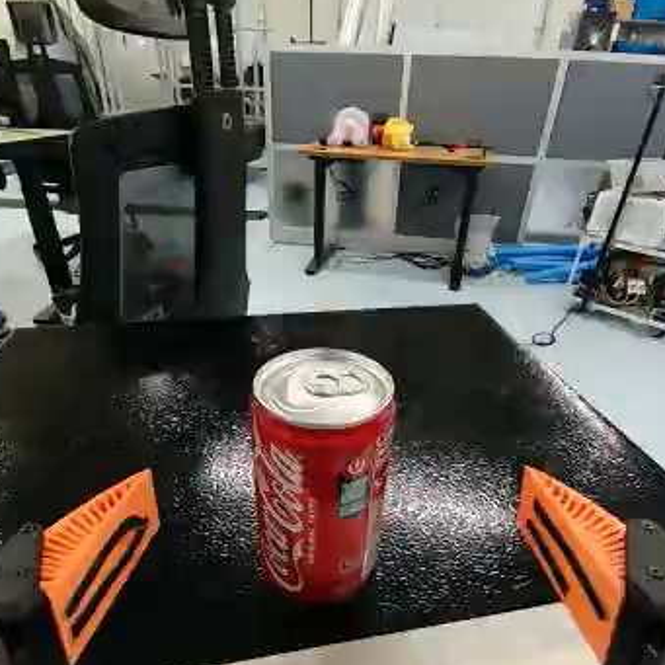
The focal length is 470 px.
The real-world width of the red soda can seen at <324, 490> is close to 2.1in.
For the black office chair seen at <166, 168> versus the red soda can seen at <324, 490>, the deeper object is the black office chair.
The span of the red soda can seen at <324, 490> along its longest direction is 4.5in.
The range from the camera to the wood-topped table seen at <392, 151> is 99.9in.
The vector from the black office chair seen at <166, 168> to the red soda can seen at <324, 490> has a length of 21.1in.
